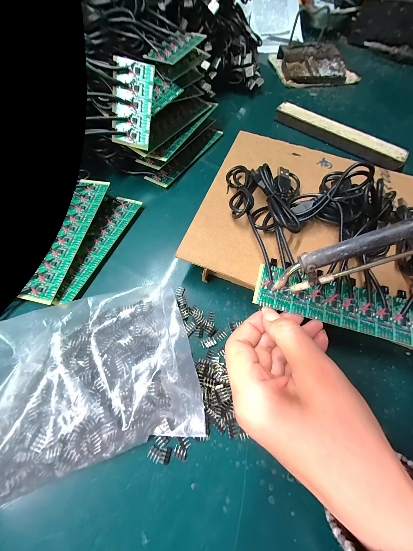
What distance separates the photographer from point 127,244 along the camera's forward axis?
0.234m

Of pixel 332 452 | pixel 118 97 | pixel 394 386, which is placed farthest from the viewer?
pixel 118 97

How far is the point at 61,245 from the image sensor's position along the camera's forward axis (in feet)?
0.681

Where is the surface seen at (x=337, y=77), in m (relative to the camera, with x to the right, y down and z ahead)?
(0.246, -0.372, 0.389)

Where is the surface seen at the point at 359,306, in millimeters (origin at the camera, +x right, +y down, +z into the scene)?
(125, 26, 170)

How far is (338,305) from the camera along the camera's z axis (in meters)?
0.171

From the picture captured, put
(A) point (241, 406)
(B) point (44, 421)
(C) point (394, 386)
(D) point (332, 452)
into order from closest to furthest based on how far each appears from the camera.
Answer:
(D) point (332, 452) < (A) point (241, 406) < (B) point (44, 421) < (C) point (394, 386)

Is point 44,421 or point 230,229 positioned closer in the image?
point 44,421

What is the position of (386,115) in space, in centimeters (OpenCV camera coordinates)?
(31.9, -28.3, 36.6)

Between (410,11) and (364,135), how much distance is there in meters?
0.360

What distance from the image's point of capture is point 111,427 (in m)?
0.141

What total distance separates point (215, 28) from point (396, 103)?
351 mm

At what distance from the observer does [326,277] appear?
0.152 m

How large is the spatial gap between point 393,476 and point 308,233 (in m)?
0.173

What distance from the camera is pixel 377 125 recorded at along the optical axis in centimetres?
35.9

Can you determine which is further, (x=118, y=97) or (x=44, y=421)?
(x=118, y=97)

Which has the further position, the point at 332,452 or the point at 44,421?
the point at 44,421

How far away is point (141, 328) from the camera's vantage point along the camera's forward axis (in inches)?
7.25

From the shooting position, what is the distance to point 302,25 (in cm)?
46.6

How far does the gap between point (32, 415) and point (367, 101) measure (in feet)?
2.089

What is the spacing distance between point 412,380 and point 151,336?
0.763ft

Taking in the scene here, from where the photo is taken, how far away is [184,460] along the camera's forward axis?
15.2 cm

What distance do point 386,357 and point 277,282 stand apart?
0.437 ft
